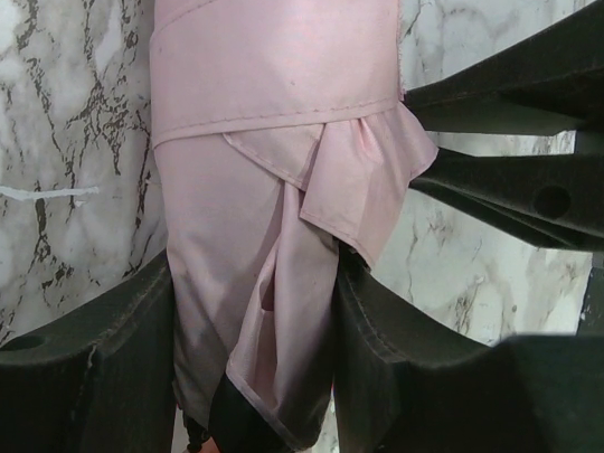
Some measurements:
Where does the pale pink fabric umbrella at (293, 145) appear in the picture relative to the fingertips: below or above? Above.
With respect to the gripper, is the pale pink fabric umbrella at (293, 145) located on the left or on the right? Right.
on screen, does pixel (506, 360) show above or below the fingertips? Below.
